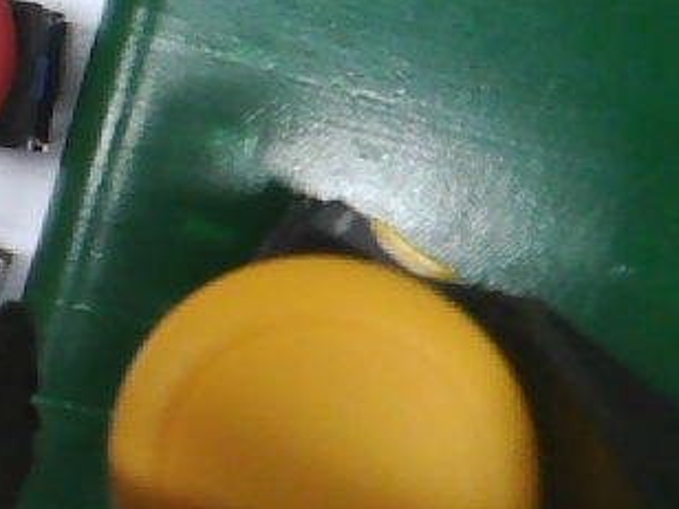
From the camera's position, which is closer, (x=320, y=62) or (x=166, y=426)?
(x=166, y=426)

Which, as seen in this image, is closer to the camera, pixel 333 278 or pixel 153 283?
pixel 333 278

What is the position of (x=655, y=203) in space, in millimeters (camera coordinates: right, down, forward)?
(51, -9, 180)

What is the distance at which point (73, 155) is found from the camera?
0.561 ft

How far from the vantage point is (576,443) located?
0.10 meters

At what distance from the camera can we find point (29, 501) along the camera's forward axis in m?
0.17

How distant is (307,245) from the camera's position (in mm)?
126

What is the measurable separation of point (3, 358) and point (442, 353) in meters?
0.04

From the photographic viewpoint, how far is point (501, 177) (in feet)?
0.58

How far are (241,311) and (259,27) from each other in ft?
0.26

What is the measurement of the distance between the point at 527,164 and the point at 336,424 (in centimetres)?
8.8

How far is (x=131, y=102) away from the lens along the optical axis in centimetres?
16.9

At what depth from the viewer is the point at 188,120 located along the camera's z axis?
169 mm

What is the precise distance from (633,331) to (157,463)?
10.3cm

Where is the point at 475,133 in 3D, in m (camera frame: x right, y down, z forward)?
(0.022, -0.020, 0.175)

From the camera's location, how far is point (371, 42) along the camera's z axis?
0.17 metres

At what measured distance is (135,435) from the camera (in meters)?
0.10

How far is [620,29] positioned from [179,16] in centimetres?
7.1

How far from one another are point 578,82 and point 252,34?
0.05 m

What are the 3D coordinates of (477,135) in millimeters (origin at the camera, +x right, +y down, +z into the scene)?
(22, -19, 175)

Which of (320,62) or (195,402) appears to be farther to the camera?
(320,62)
